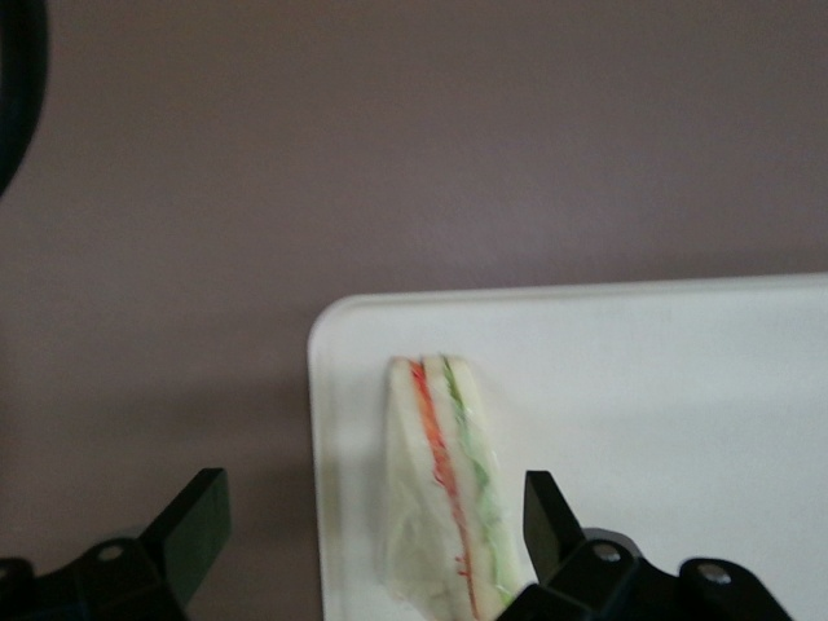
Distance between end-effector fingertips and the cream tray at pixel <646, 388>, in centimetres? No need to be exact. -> 23 cm
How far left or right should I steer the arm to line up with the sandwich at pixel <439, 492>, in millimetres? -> right: 25 mm
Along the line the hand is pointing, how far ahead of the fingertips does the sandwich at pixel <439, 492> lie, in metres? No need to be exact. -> 0.11 m
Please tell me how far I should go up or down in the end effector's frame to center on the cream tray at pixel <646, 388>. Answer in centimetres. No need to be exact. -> down: 2 cm
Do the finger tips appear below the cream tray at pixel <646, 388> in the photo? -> yes
